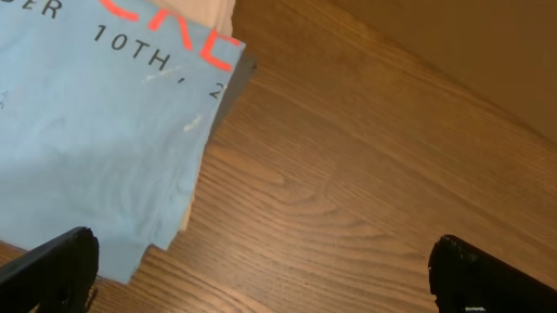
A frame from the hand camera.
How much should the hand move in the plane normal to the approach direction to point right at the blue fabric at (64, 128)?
left 15.3 cm / down 4.7 cm
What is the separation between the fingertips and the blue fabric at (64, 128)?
23.0 cm
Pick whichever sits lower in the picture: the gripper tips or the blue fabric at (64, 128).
the gripper tips
